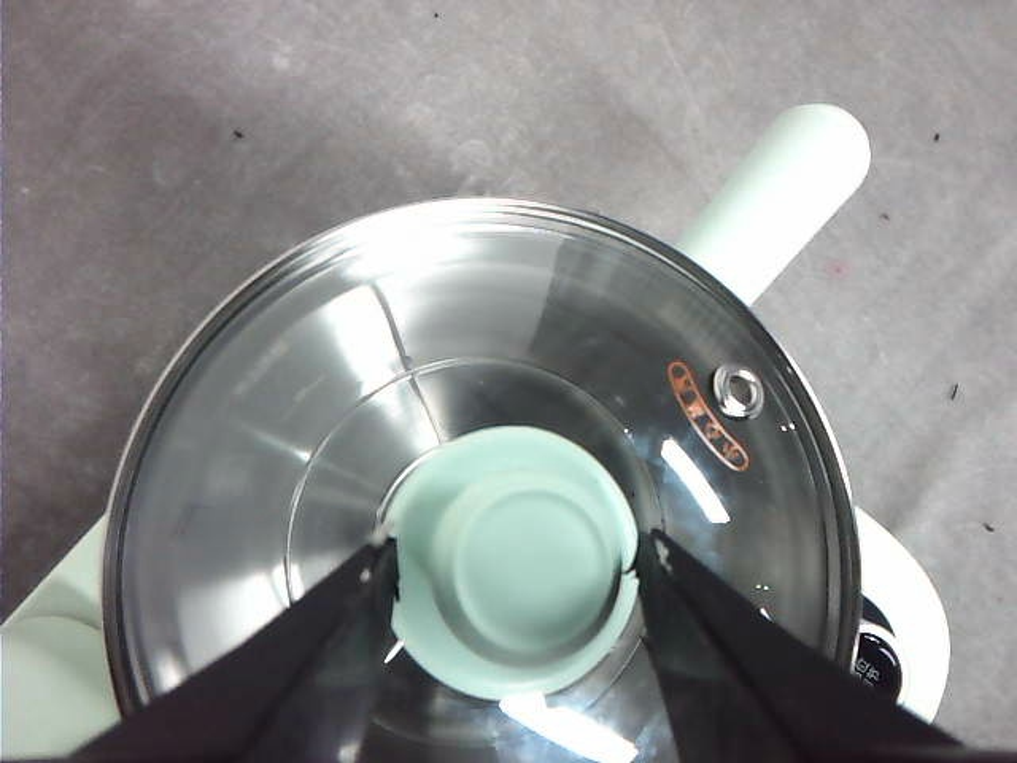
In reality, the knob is 38 millimetres wide.
